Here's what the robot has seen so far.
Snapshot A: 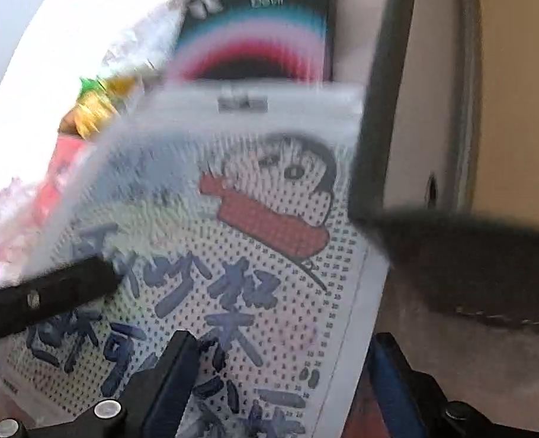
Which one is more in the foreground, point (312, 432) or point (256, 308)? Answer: point (312, 432)
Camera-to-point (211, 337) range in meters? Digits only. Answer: 0.118
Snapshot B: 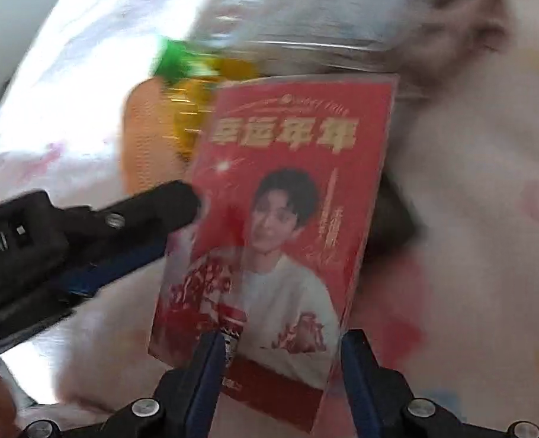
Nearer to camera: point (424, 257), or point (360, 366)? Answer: point (360, 366)
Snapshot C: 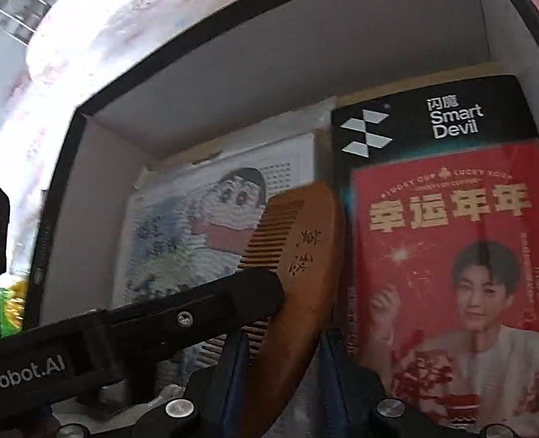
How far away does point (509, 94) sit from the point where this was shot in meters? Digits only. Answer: 0.139
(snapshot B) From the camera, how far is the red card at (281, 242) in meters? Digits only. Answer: 0.127
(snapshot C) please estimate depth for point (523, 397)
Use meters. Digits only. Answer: 0.098
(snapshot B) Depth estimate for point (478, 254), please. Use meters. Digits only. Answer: 0.124
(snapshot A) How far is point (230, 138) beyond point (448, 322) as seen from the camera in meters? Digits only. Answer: 0.030
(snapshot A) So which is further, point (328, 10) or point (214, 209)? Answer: point (328, 10)
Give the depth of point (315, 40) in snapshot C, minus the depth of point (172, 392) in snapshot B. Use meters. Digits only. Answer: 0.103
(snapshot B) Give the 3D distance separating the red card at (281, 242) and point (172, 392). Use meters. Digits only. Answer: 0.063
